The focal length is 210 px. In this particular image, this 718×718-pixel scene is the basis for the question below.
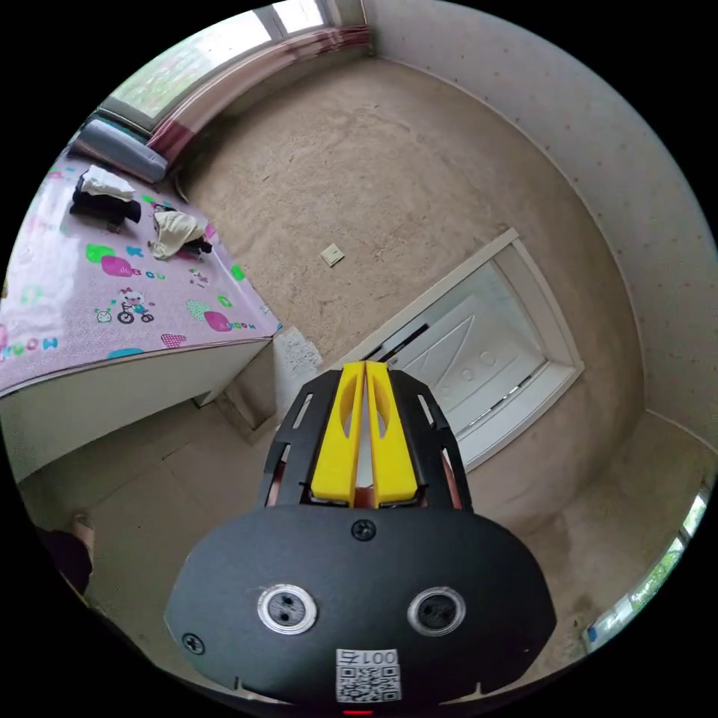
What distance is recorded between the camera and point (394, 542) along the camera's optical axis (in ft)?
0.134

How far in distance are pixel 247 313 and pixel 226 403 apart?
2.262ft

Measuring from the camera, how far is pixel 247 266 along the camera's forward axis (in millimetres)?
1185

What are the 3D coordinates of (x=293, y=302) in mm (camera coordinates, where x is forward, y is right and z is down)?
(1227, -418, -393)

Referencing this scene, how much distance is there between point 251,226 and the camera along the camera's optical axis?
3.688 ft

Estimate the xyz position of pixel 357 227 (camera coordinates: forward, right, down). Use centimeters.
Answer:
(111.0, -2.0, -83.6)

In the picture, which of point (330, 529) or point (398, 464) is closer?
point (330, 529)

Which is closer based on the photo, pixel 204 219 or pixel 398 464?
pixel 398 464

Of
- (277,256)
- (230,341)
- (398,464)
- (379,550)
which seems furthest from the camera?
(277,256)

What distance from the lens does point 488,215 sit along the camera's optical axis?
3.350ft

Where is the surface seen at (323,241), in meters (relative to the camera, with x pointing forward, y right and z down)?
(1.140, -0.230, -0.762)

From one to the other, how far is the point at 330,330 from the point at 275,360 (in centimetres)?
40.9

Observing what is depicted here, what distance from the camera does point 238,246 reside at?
115.5 cm

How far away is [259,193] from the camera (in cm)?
106.9

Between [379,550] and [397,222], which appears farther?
[397,222]

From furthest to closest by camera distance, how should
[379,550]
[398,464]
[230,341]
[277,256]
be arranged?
[277,256] → [230,341] → [398,464] → [379,550]

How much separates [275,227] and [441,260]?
1.073 metres

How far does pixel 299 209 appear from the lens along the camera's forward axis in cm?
109.7

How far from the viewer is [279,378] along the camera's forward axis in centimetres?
131.7

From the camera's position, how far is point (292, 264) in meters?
1.179

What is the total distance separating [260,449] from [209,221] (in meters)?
1.788

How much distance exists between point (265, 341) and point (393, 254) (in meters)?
0.922

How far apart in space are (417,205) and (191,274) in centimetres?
135.9
